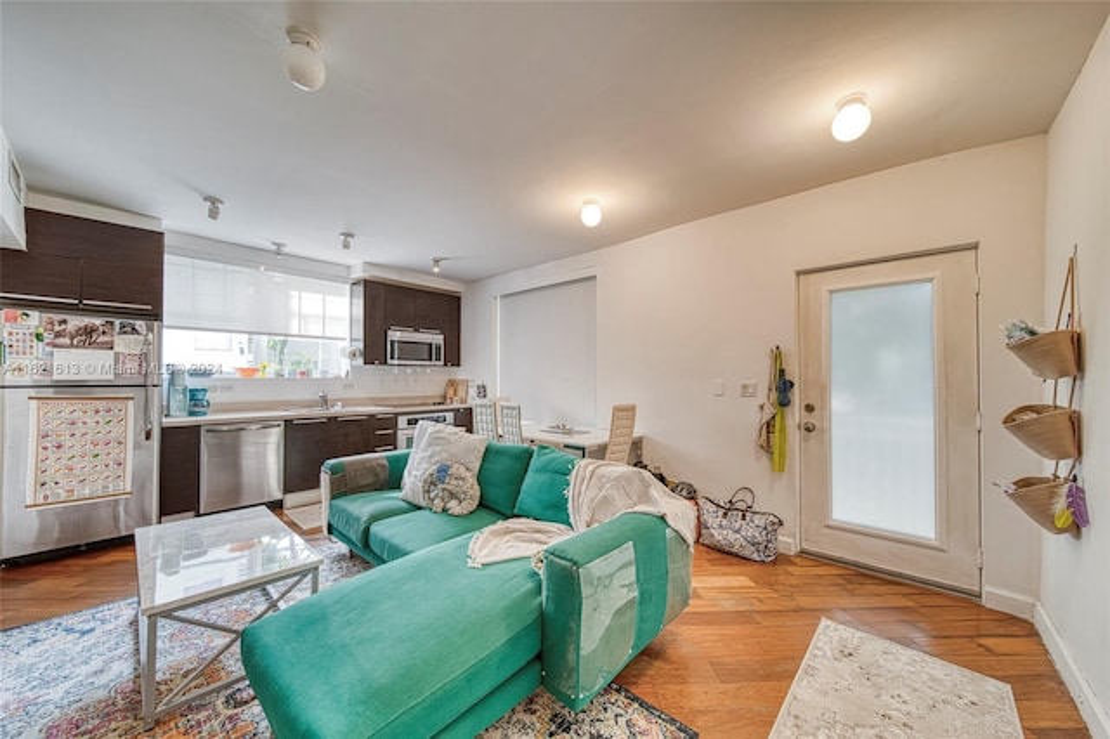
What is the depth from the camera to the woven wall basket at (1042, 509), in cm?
180.0
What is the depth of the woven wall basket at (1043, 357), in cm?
176.6
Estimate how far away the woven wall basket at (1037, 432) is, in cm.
178.8
